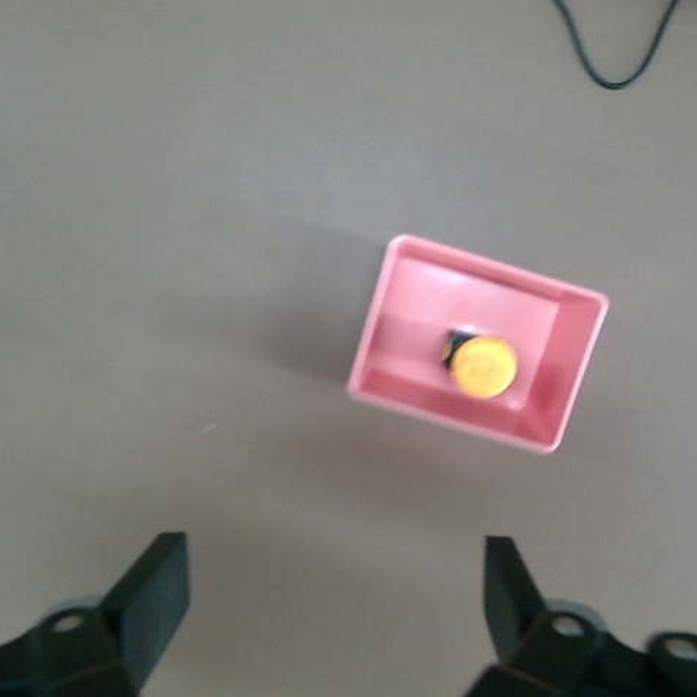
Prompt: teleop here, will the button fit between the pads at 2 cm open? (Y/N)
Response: N.

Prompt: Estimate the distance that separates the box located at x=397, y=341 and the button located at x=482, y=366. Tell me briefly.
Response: Roughly 10.0 cm.

